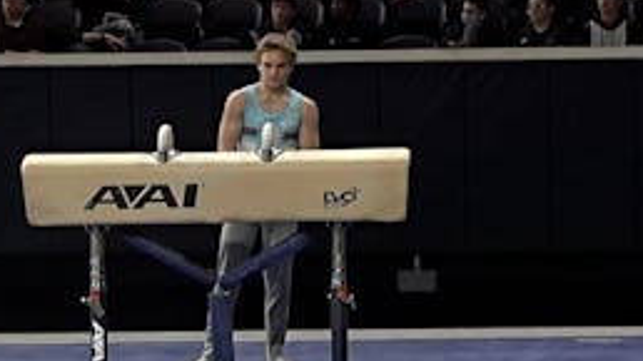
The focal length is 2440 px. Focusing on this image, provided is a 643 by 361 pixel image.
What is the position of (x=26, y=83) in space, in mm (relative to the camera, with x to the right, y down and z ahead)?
(-1781, -585, 14658)

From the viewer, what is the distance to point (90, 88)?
1465 cm

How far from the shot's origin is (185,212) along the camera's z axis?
35.7 ft

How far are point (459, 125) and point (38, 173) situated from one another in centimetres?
421

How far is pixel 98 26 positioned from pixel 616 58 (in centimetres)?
354

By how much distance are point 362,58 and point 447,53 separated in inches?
20.0

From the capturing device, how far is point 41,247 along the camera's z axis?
14.8 metres

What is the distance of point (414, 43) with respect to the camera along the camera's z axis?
15.3 m

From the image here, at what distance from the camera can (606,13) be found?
49.0 feet

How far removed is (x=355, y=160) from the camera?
11.0 metres

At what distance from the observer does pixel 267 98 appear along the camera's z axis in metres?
11.5

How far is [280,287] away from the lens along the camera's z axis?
38.7ft

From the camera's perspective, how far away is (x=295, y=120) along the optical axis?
37.9ft

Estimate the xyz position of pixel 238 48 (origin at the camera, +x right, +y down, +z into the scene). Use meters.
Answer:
(-0.53, -0.84, 15.39)

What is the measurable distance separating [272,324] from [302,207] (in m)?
1.13

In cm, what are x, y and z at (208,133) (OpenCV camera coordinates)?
(-68, -28, 1466)
